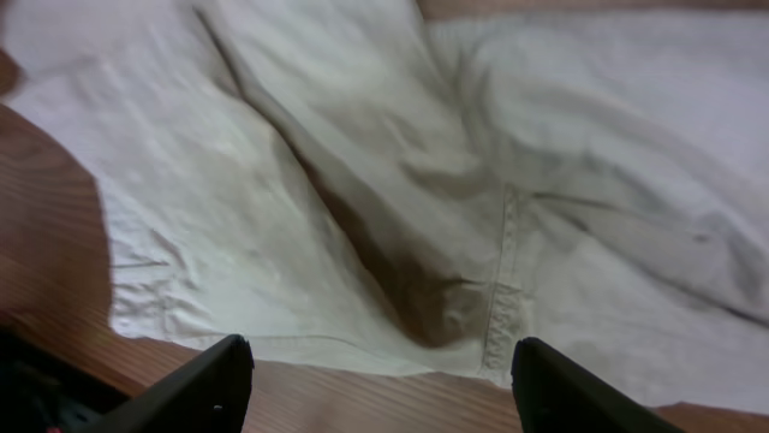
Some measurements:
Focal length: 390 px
The left/right displacement of the beige cloth at (519, 199) relative to the tool tip is 3.5 in to the right.
In the gripper's forward direction, the gap from the tips to the beige cloth at (519, 199) measures 6.4 in.
